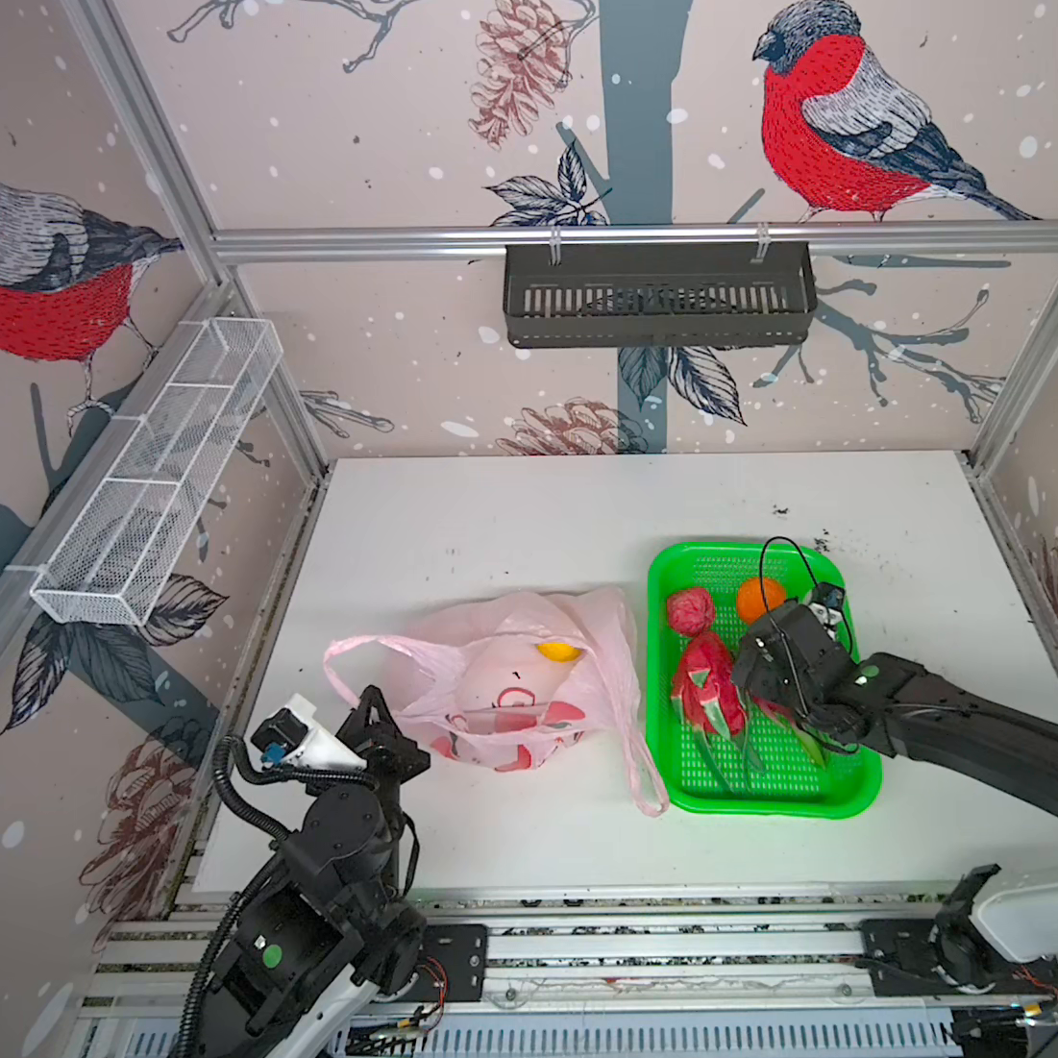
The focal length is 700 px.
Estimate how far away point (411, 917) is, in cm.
66.3
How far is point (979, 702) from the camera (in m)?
0.56
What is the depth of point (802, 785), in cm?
86.8
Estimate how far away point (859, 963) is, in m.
0.75
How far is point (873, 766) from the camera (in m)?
0.79
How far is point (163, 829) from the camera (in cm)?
86.4
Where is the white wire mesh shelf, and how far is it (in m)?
(150, 479), 0.795 m
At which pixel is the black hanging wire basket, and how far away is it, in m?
(594, 295), 1.103 m
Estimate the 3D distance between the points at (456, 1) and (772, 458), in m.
0.81
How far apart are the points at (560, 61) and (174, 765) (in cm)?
99.4
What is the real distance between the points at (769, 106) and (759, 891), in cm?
95.2
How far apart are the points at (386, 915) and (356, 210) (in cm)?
84.3
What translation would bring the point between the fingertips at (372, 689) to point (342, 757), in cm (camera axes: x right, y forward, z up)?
0.9, -10.4, -3.6
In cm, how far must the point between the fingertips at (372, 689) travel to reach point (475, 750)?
12.9
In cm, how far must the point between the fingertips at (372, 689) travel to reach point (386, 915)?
21.1
